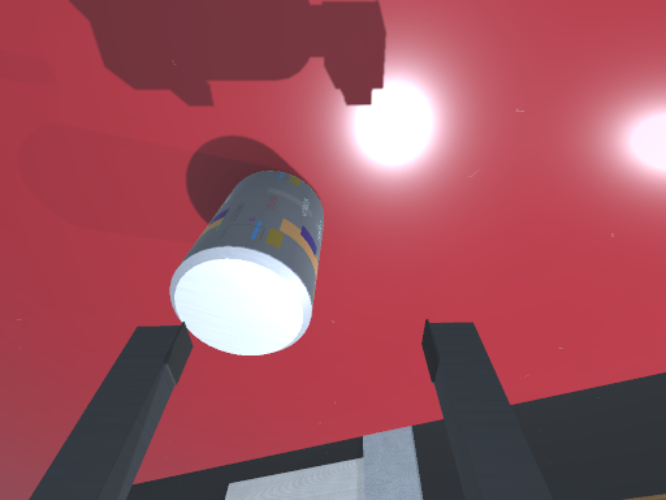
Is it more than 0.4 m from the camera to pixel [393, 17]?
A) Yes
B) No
B)
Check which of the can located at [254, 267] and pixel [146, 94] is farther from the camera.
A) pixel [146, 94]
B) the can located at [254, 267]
A)
